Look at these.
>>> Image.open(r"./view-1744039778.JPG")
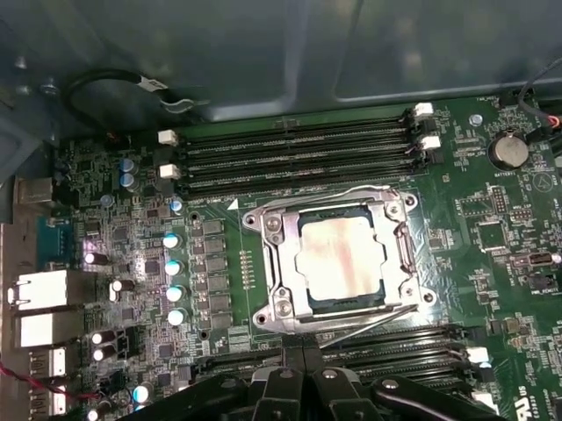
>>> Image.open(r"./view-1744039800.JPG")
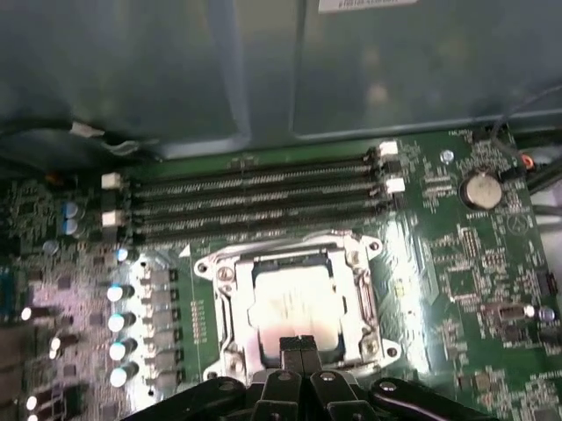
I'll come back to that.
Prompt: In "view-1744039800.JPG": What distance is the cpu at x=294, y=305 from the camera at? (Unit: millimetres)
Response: 178 millimeters

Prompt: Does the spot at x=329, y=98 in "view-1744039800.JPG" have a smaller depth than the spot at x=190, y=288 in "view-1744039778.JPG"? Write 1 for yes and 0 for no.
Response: 1

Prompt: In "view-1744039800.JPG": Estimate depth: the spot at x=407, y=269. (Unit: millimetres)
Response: 190 millimeters

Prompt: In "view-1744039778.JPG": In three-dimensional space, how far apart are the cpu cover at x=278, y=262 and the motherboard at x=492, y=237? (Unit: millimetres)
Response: 126 millimeters

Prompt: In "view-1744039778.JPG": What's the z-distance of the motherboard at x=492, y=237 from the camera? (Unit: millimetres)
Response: 203 millimeters

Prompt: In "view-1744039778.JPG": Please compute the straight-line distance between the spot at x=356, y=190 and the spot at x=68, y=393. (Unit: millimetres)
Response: 183 millimeters

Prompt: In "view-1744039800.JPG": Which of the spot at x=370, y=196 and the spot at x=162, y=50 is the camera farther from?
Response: The spot at x=370, y=196

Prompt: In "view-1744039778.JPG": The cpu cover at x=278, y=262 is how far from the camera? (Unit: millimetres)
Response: 193 millimeters

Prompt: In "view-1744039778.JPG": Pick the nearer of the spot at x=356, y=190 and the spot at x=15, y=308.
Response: The spot at x=15, y=308

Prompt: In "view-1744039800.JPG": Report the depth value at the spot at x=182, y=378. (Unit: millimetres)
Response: 178 millimeters

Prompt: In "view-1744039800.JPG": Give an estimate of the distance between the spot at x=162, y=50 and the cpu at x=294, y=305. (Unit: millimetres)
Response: 128 millimeters

